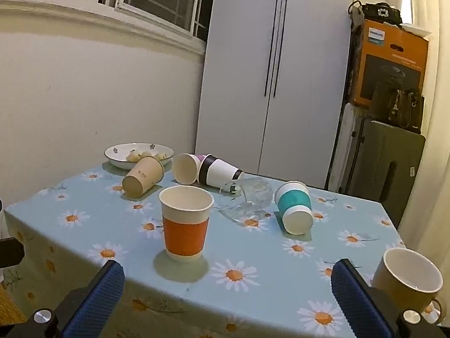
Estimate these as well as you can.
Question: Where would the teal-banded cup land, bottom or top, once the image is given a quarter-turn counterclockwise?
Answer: Top.

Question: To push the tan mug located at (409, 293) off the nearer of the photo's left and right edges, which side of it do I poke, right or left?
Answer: Left.

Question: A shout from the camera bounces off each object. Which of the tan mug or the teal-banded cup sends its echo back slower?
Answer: The teal-banded cup.

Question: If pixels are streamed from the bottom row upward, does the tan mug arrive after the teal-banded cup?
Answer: No.

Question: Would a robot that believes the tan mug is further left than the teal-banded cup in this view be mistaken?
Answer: Yes.

